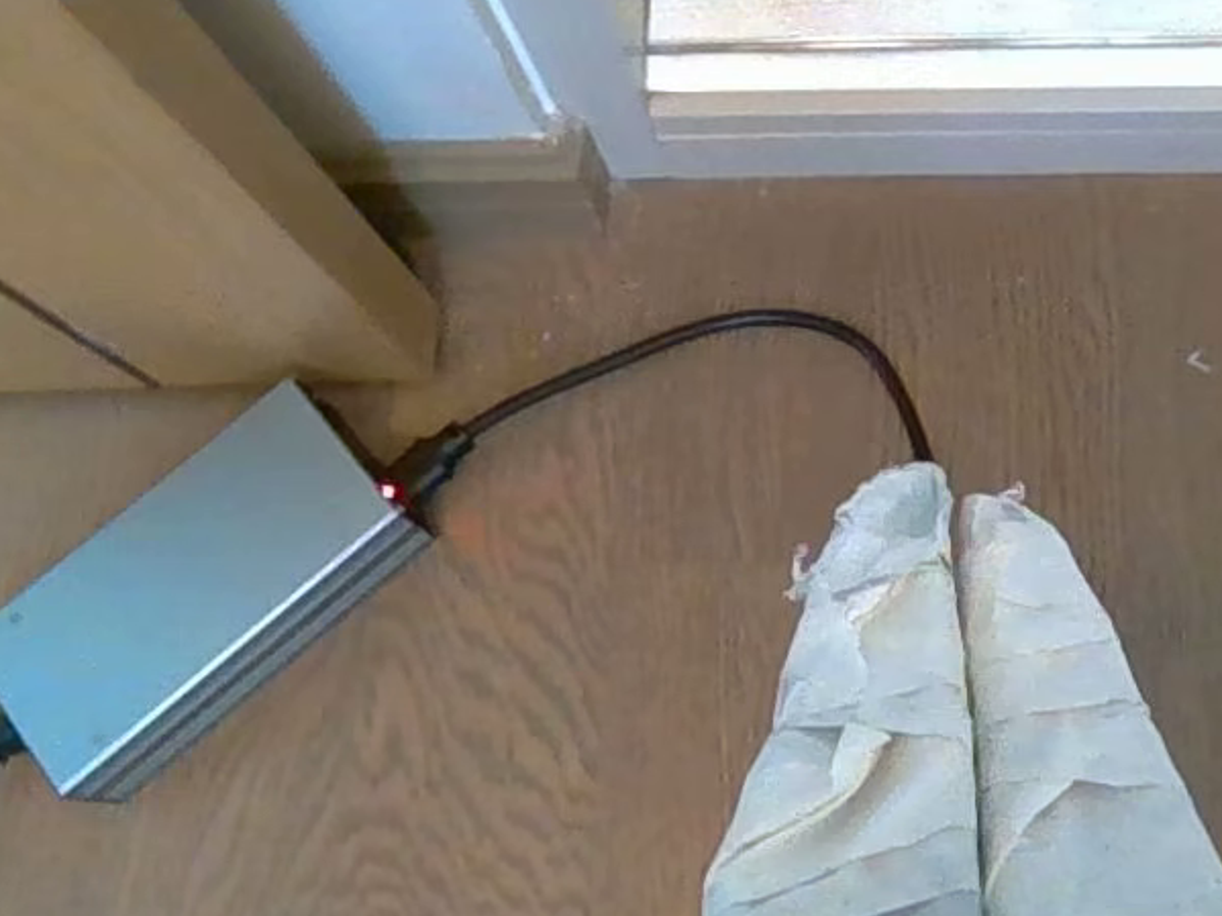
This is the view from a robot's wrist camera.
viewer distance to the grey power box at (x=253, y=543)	67.9 cm
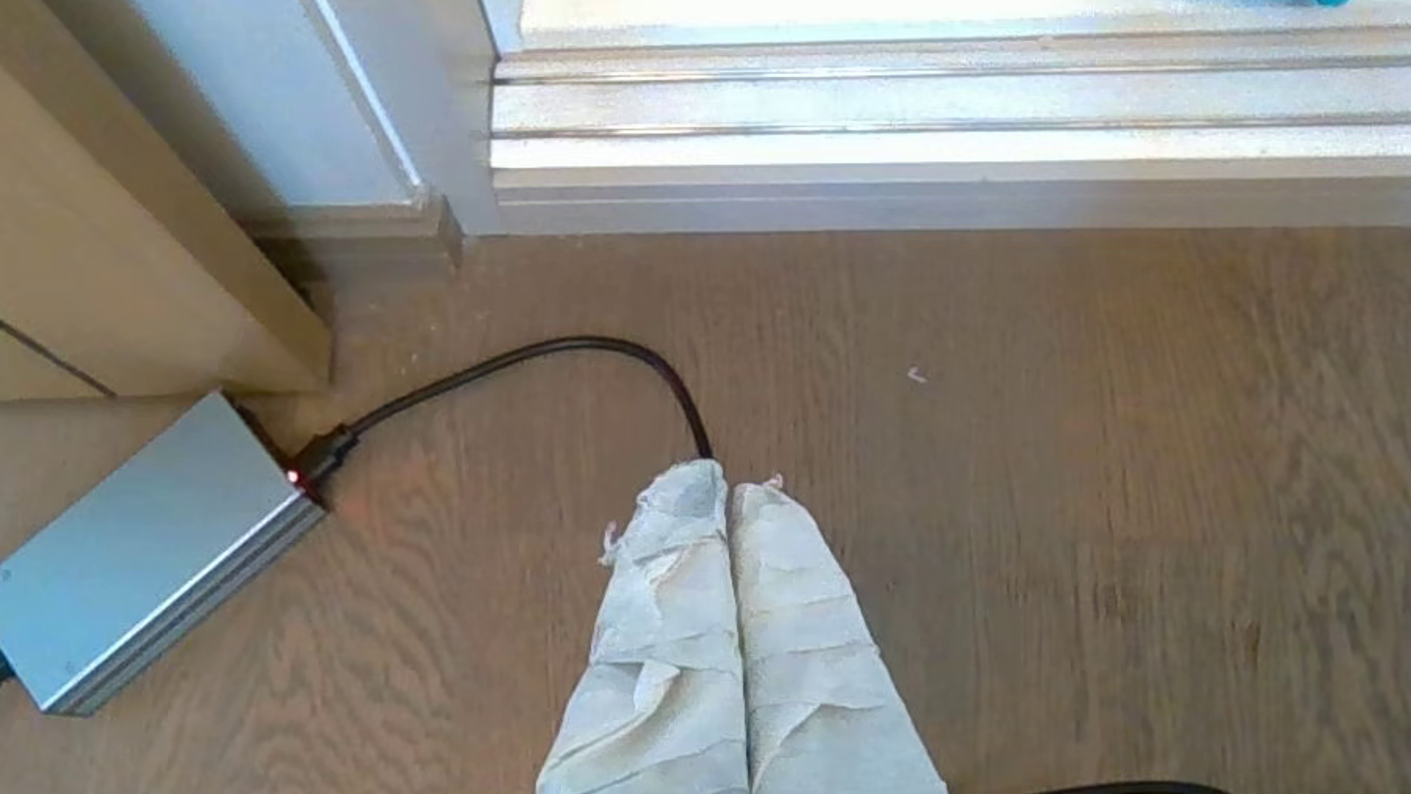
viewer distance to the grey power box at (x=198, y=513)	67.8 cm
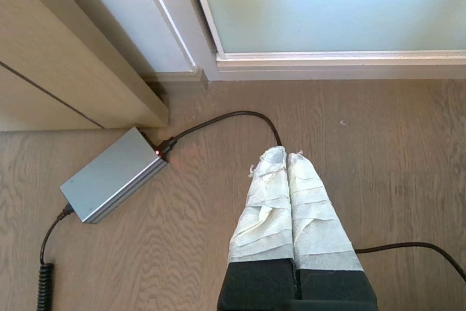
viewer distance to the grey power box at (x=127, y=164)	67.6 cm
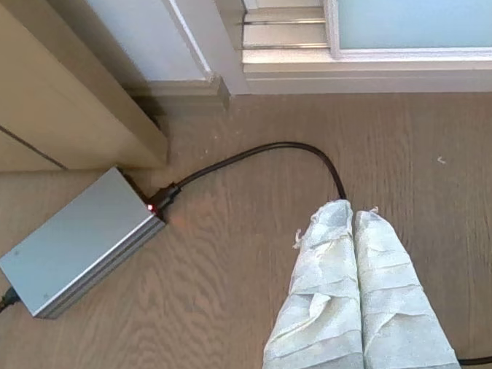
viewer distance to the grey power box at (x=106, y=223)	67.6 cm
